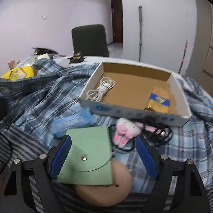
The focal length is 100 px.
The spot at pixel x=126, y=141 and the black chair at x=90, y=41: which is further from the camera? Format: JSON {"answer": "black chair at x=90, y=41"}
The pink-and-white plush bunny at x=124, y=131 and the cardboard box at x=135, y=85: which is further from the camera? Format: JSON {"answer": "cardboard box"}
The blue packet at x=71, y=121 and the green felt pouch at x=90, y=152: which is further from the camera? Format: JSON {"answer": "blue packet"}
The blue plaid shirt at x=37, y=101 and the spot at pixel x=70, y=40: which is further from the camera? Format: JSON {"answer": "spot at pixel x=70, y=40"}
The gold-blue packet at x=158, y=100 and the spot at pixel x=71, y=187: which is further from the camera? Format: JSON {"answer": "gold-blue packet at x=158, y=100"}
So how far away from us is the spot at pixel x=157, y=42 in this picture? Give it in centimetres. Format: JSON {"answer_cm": 96.5}
